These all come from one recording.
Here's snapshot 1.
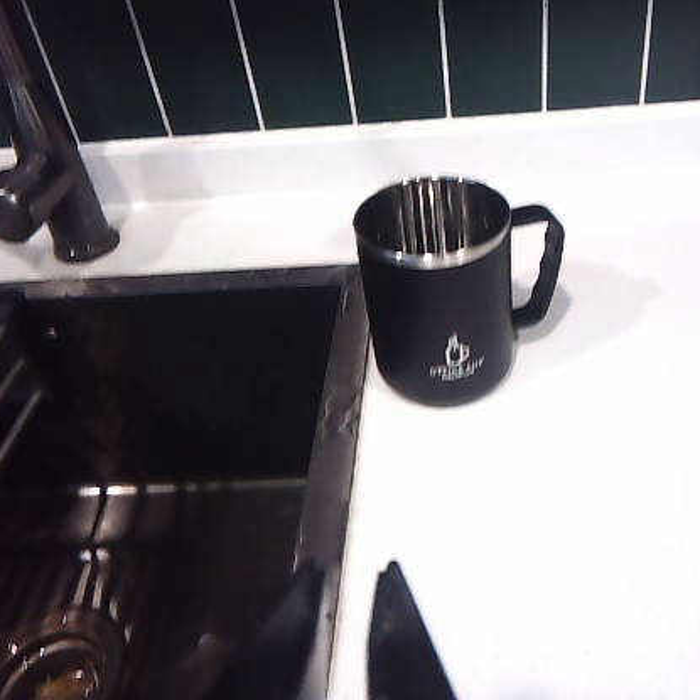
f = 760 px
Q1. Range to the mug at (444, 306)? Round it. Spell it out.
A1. Thirty-nine centimetres

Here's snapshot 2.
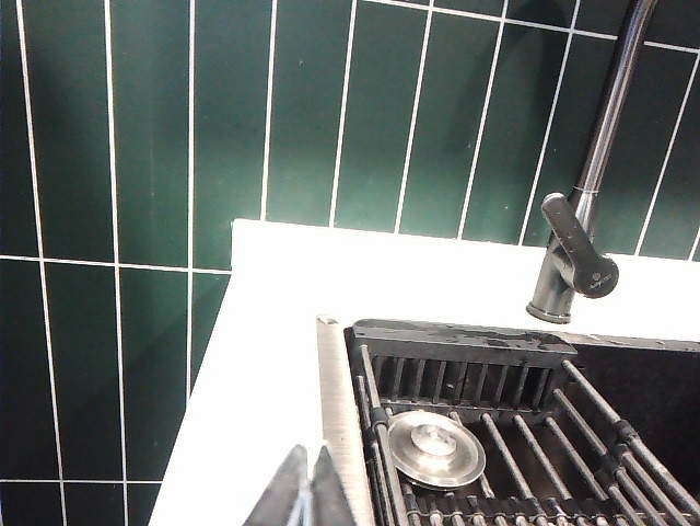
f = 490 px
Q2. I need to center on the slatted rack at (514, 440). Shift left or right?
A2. Right

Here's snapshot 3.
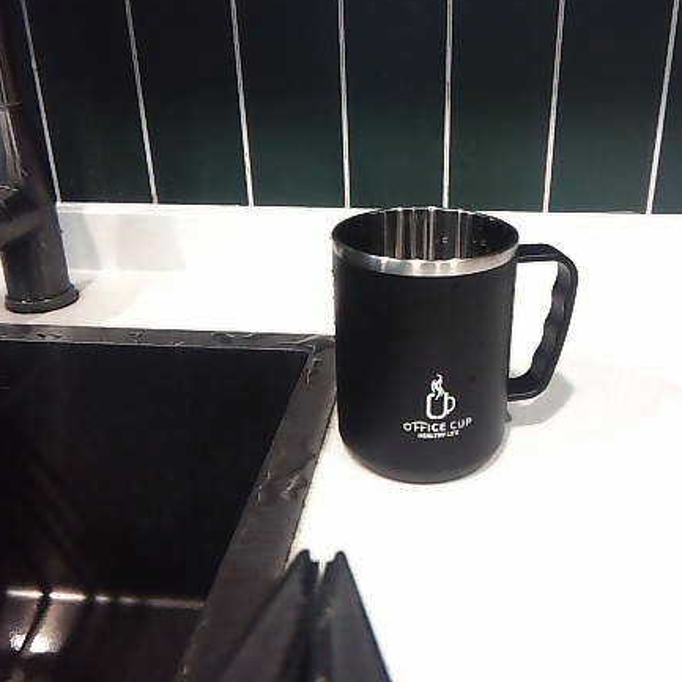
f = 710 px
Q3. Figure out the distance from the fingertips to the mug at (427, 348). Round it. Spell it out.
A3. Twenty-one centimetres

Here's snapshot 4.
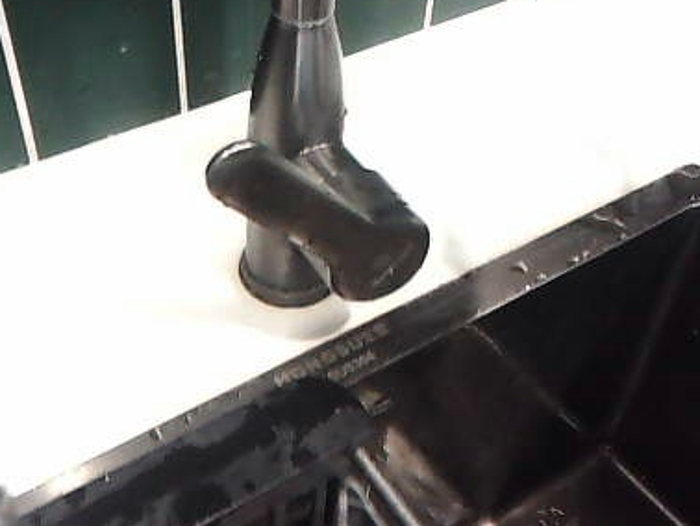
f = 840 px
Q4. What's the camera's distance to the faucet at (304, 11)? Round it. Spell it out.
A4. Thirty-one centimetres

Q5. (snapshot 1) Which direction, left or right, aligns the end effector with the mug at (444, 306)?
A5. Right

